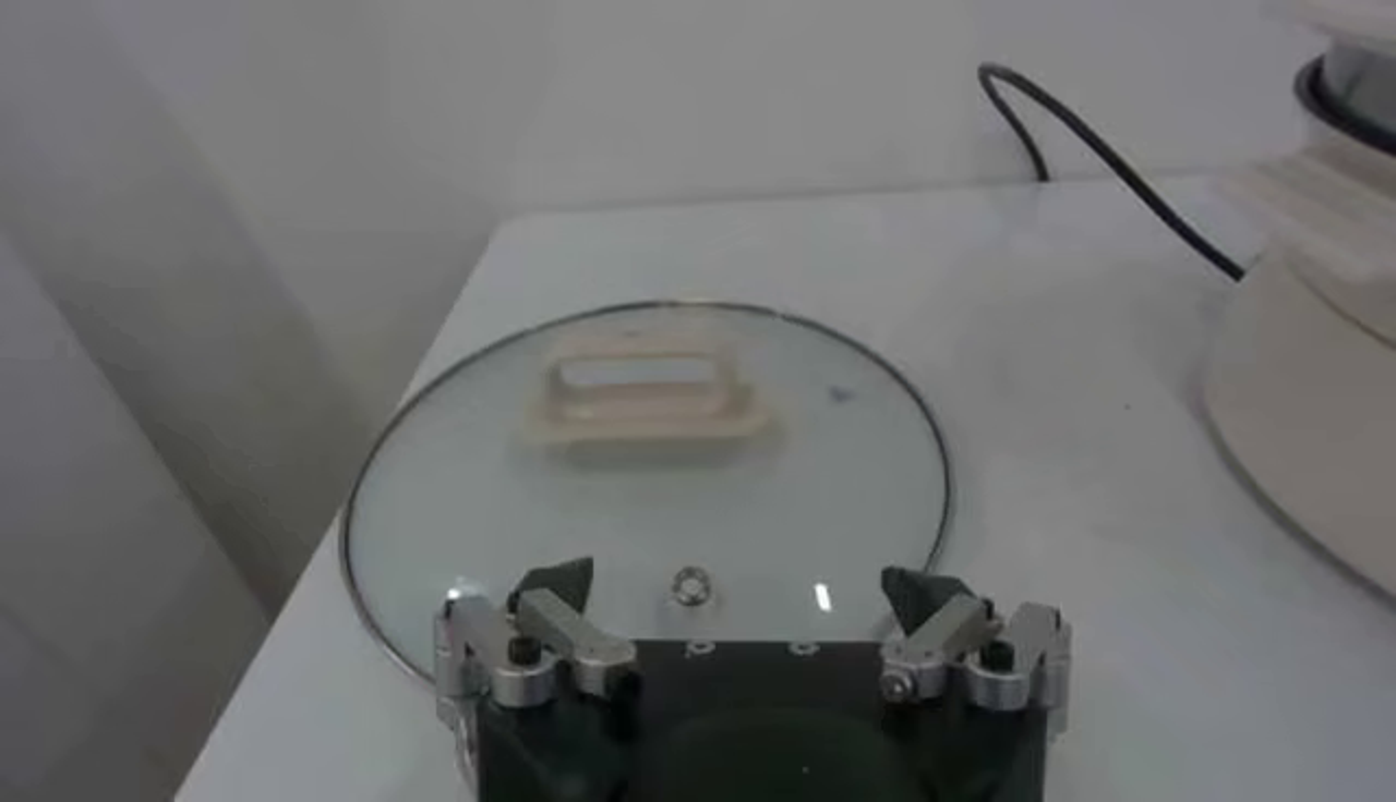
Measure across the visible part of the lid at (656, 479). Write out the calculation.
Actual span ≈ 27.8 cm
Edge pixels: (347, 505), (942, 455)
Span in pixels = √((942 - 347)² + (505 - 455)²) = 597 px
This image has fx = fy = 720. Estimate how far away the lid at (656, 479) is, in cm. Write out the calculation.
Distance from the camera = focal length × actual span / span in pixels = 720 × 27.8 / 597 = 33.5 cm
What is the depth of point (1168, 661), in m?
0.25
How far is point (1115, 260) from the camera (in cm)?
47.1
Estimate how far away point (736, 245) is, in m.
0.53
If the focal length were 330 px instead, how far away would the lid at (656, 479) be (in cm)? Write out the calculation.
Distance from the camera = focal length × actual span / span in pixels = 330 × 27.8 / 597 = 15.4 cm
